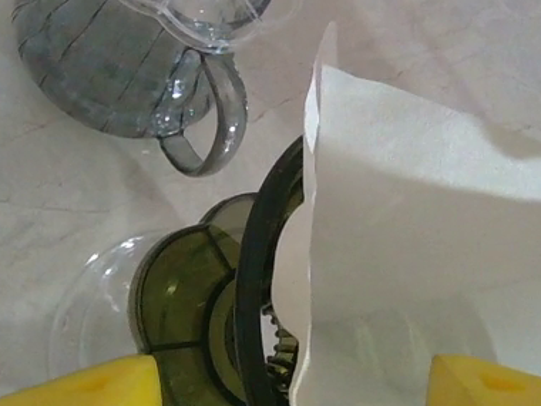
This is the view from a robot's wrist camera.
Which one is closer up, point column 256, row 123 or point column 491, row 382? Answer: Point column 491, row 382, I think.
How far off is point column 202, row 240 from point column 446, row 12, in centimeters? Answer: Approximately 38.3 cm.
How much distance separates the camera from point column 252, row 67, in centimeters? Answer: 34.4 cm.
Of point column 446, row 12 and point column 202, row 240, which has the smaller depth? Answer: point column 202, row 240
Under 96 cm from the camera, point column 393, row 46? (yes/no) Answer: Yes.
